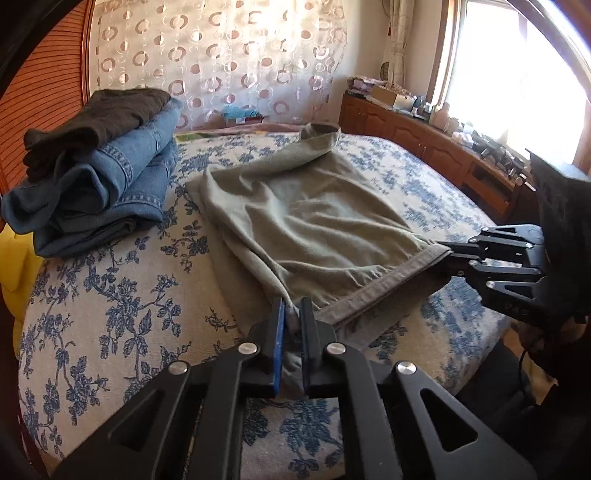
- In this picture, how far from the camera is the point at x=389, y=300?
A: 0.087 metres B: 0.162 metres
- B
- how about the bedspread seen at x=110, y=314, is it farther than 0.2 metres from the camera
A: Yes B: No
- B
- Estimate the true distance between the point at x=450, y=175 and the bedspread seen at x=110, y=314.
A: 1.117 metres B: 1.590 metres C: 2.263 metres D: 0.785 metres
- B
